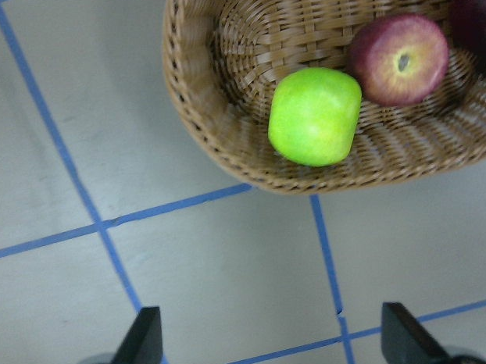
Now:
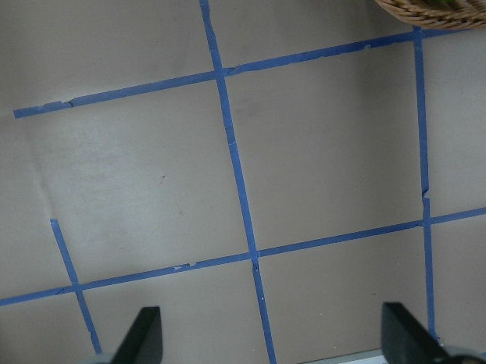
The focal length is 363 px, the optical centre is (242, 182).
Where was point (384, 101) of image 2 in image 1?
[281, 235]
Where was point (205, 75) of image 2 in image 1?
[85, 229]
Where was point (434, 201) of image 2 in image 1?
[350, 320]
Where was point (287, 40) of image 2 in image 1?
[165, 188]
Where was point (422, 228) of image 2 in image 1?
[341, 343]
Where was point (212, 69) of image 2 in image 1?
[91, 222]
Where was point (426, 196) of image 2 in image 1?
[341, 316]
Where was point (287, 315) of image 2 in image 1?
out of view
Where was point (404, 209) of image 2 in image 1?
[320, 329]
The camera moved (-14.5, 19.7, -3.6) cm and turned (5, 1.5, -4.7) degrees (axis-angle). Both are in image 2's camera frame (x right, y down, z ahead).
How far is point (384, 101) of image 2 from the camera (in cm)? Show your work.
Match in image 1: (281, 235)
Lens distortion: small
Without the rotation = (281, 235) rotated by (-5, -1.5, 4.7) degrees = (266, 270)
Parallax in y = 270 - 101 = 169 px
Pixels from centre = 270 - 182 = 88 px
Depth = (focal length * move down - pixels from centre * move ahead) / parallax = (363 * 19.7 - 88 * (-3.6)) / 169 = (7151.1 - (-316.8)) / 169 = 7467.9 / 169 = 44.2 cm
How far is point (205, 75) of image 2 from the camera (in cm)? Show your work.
Match in image 1: (85, 229)
Lens distortion: small
Without the rotation = (85, 229) rotated by (-5, -1.5, 4.7) degrees = (67, 249)
Parallax in y = 249 - 75 = 174 px
Pixels from centre = 249 - 182 = 67 px
Depth = (focal length * move down - pixels from centre * move ahead) / parallax = (363 * 19.7 - 67 * (-3.6)) / 174 = (7151.1 - (-241.2)) / 174 = 7392.3 / 174 = 42.5 cm
